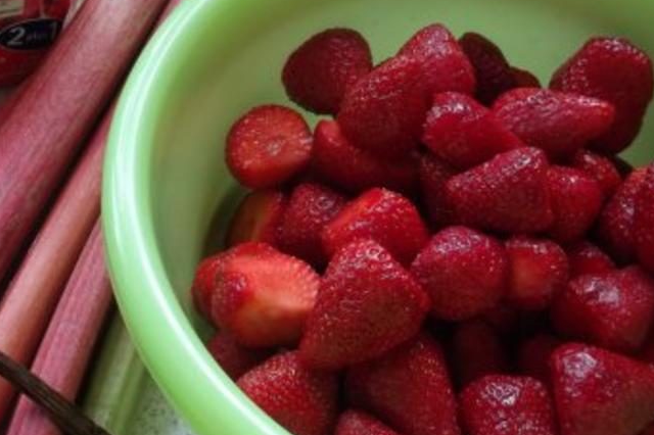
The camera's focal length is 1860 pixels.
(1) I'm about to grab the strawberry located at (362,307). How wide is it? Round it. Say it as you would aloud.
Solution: Three centimetres.
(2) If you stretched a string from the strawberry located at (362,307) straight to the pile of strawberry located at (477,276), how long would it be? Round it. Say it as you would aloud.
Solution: Four centimetres.
